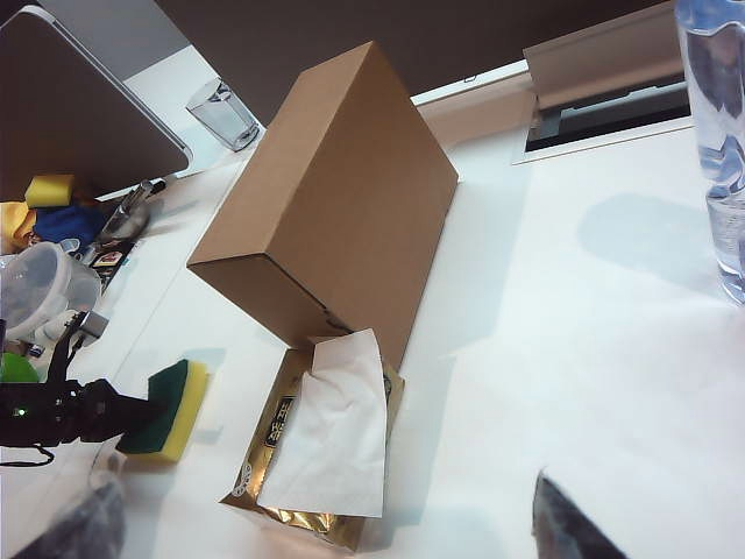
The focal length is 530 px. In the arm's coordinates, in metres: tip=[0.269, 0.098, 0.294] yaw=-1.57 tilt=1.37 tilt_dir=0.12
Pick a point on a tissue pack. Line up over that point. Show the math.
Tissue pack: pixel (321, 448)
Where the gripper would land: below the picture
Gap right in the picture: about -0.159 m
Gap up in the picture: about 0.140 m
Picture right, in the arm's axes = (cos(yaw), sin(yaw)) = (cos(-1.57), sin(-1.57)) = (0.001, -1.000)
Picture up, in the arm's axes = (-sin(yaw), cos(yaw)) = (1.000, 0.001)
Move = gap right * picture right + gap up * picture up = -0.159 * (0.001, -1.000) + 0.140 * (1.000, 0.001) = (0.140, 0.159) m
Goal = tip + move = (0.269, 0.098) + (0.140, 0.159) = (0.409, 0.257) m
Length of the move = sqrt(0.140^2 + 0.159^2) = 0.212 m
Lined up before the move (within 0.02 m)? 0.212 >= 0.02, so no
